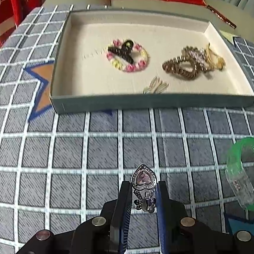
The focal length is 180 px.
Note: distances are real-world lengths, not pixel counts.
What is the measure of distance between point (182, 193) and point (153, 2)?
0.706 meters

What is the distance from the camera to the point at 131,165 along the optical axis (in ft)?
0.639

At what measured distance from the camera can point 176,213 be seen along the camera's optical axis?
78 millimetres

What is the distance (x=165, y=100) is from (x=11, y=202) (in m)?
0.217

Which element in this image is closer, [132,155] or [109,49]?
[132,155]

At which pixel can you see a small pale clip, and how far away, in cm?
(155,85), 24.6 cm

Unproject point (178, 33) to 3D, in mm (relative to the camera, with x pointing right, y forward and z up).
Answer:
(101, 325, 192)

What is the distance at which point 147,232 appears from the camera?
0.532 ft

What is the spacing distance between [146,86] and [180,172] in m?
0.122

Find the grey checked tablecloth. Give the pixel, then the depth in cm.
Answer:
[82,159], 19.3 cm

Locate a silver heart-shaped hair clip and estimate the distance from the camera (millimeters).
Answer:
(145,180), 125 millimeters

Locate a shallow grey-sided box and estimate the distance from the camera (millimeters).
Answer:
[151,104], 222 millimeters

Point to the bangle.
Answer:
[248,170]

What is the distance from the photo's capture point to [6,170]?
0.580ft

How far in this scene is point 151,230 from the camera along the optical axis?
6.42 inches

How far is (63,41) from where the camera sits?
24.7 cm

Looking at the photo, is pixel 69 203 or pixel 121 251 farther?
pixel 69 203

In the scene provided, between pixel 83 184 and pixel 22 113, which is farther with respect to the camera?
pixel 22 113

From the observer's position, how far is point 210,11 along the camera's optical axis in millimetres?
602

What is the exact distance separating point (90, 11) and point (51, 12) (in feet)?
0.401

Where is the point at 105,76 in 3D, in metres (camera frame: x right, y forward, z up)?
(-0.031, 0.245, 0.070)

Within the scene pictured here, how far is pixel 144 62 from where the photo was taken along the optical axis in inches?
10.21
